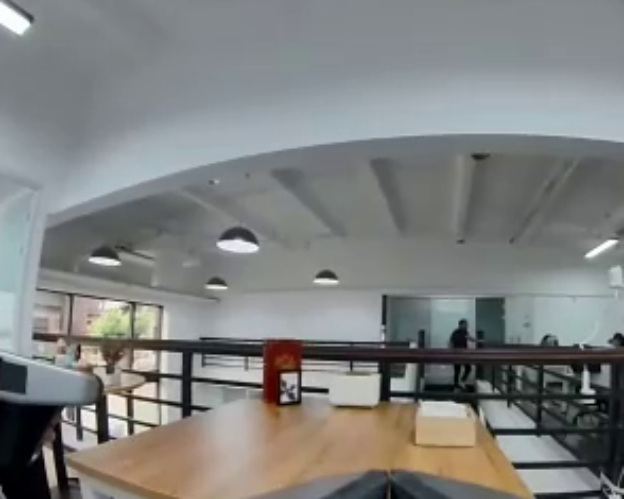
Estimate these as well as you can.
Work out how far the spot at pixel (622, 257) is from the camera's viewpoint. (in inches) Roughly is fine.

169

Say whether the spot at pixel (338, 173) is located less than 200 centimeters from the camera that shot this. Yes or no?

no

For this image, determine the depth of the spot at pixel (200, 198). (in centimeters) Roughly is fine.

569

